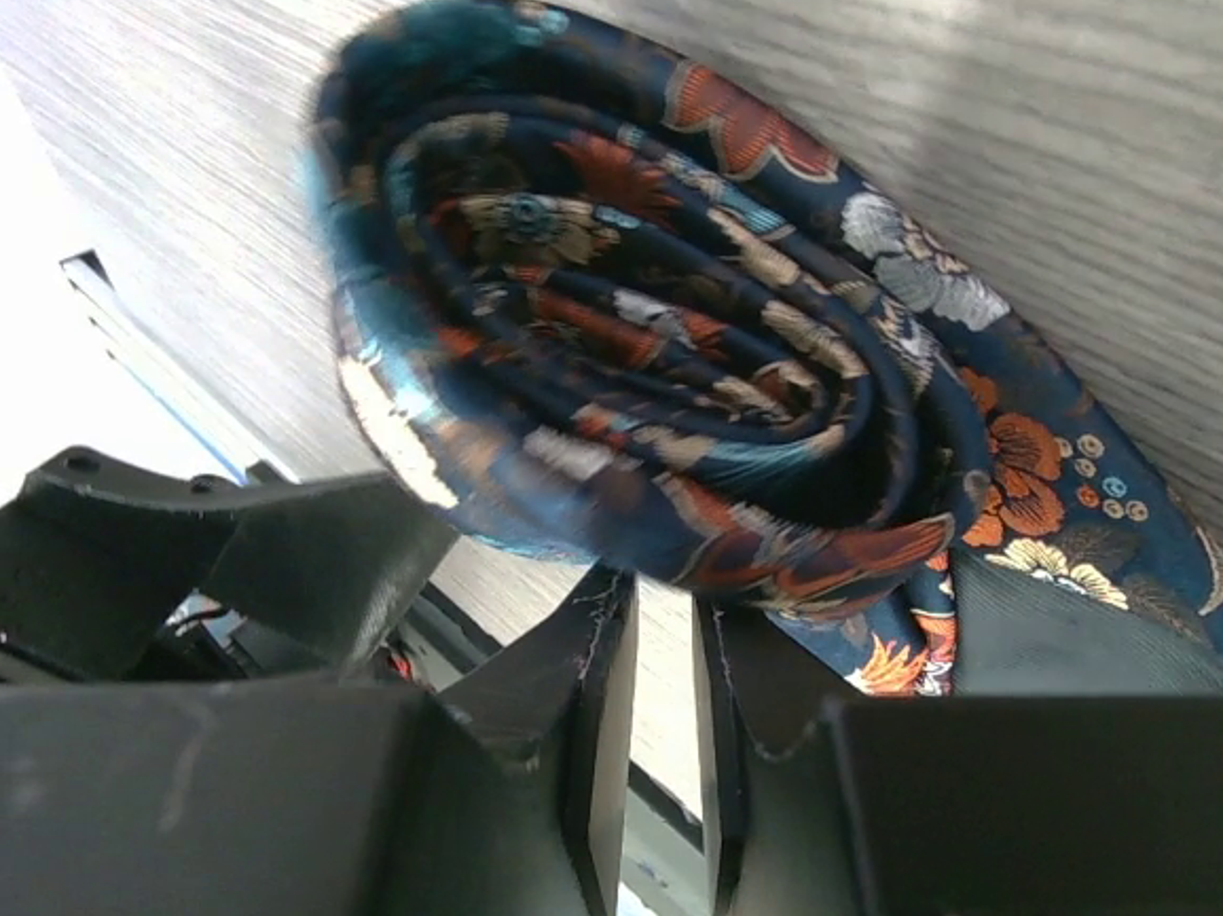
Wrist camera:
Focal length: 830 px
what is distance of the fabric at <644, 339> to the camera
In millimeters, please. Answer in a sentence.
The fabric at <644, 339> has a depth from the camera of 115 millimeters.
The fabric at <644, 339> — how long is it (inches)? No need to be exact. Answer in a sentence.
Measured end to end, the fabric at <644, 339> is approximately 5 inches.
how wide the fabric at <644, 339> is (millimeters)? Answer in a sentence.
For the fabric at <644, 339>, the width is 58 millimeters.
